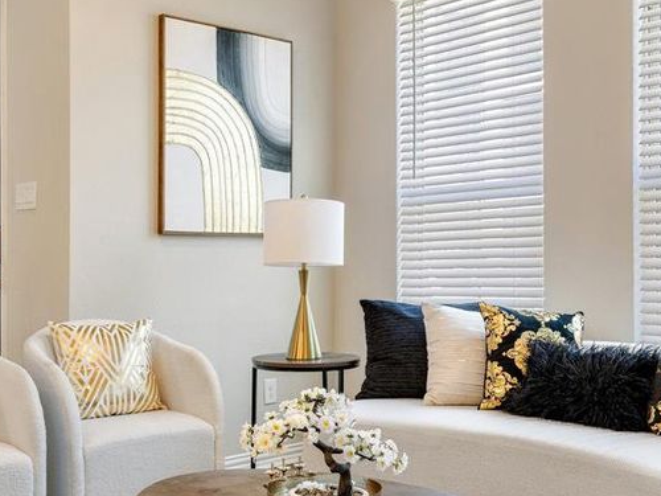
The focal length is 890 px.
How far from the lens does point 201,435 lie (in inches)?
132

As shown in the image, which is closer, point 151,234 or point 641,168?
point 641,168

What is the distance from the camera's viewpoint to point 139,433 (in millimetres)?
3203

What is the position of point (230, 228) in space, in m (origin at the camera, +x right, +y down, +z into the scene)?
(-0.46, -0.09, 4.18)

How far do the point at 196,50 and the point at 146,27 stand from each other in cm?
25

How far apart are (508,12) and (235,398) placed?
2.16 meters

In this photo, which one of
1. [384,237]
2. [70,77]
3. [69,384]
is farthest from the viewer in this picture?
[384,237]

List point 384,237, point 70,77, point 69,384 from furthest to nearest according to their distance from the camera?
point 384,237 > point 70,77 > point 69,384

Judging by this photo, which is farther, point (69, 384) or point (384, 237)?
point (384, 237)

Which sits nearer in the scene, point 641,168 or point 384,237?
point 641,168

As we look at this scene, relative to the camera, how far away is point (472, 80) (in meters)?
3.97

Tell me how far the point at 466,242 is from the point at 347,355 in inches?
29.1

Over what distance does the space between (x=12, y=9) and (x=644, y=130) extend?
282cm

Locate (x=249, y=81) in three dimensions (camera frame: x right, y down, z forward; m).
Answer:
(-0.38, -0.79, 4.23)

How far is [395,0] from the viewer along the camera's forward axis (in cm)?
429

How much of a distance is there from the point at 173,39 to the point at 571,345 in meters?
2.18

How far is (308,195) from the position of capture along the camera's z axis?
454 cm

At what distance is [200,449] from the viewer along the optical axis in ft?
11.0

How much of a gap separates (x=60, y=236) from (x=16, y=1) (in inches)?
45.1

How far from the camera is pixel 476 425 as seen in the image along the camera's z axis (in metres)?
2.98

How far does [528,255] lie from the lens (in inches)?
146

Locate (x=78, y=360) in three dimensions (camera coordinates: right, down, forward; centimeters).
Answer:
(-92, 41, 332)

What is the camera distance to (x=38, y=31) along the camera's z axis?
3.91 metres
